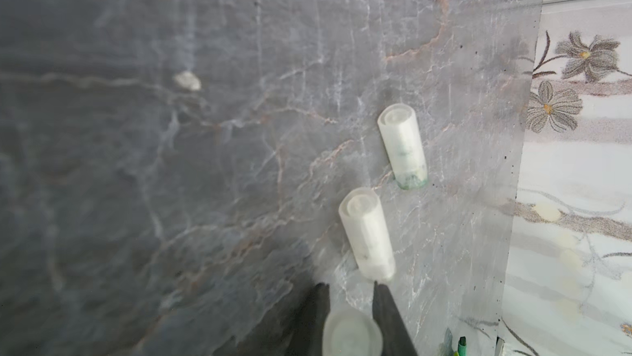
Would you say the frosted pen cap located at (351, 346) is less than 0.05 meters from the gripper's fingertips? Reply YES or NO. YES
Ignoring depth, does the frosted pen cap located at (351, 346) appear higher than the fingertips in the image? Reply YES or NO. NO
